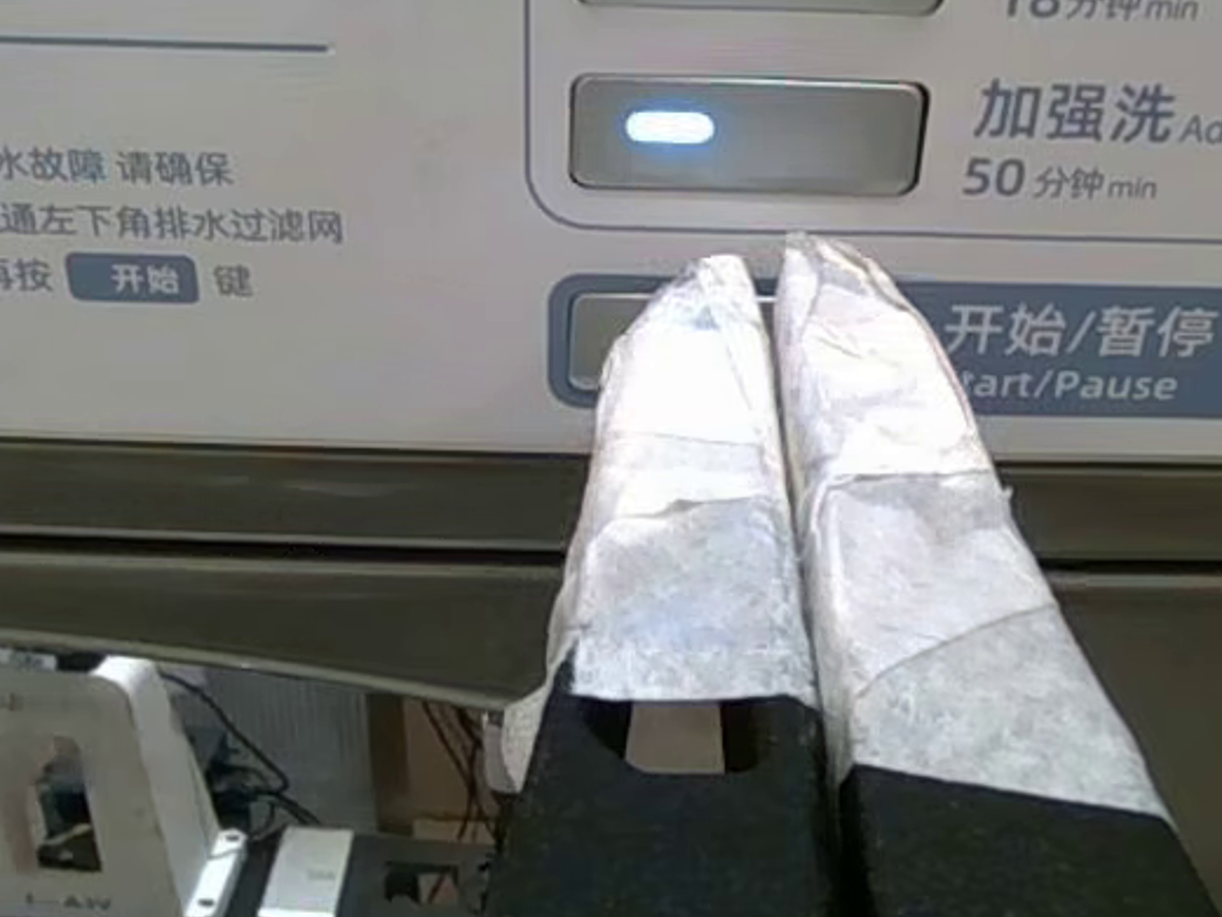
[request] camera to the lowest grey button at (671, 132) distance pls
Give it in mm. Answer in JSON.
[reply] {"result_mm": 130}
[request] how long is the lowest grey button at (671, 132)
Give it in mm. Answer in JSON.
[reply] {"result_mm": 30}
